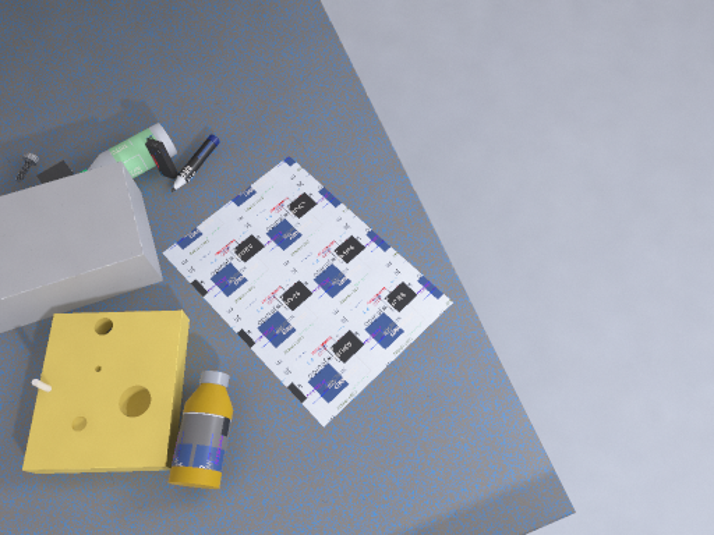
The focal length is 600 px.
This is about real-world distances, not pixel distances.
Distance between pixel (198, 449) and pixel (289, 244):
27.1 centimeters
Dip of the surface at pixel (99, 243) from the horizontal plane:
0 deg
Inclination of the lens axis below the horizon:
65 deg
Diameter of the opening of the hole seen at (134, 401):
3.4 centimeters
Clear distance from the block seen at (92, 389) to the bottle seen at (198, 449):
0.5 centimeters
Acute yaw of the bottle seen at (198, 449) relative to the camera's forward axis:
7 deg
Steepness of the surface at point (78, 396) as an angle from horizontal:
0 deg
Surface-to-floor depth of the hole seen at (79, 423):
0.6 centimeters
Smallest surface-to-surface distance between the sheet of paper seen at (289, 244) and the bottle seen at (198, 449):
4.4 centimeters
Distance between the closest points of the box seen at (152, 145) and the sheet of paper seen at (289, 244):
7.7 centimeters
